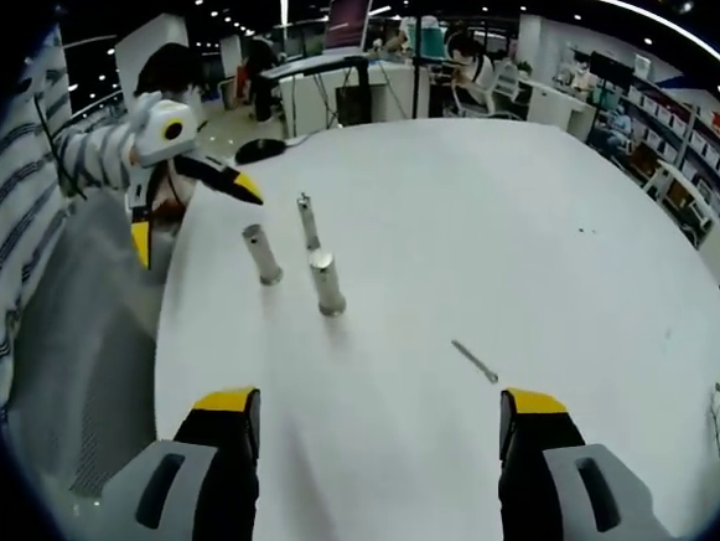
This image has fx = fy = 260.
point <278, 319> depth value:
23 centimeters
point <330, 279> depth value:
19 centimeters
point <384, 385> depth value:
19 centimeters
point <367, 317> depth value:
23 centimeters
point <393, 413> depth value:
17 centimeters
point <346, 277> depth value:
26 centimeters
